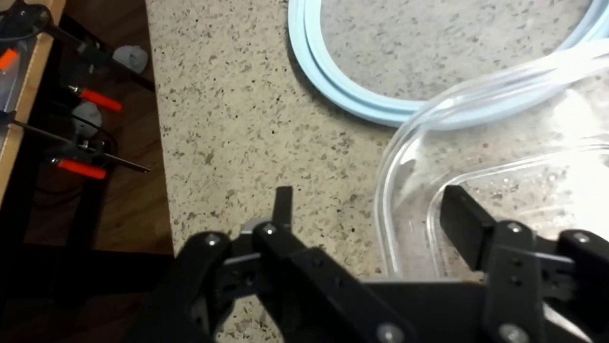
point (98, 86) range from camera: 167.8 cm.
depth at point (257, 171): 22.6 cm.
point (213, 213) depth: 23.1 cm.
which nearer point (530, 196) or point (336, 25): Point (530, 196).
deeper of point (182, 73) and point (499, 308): Point (182, 73).
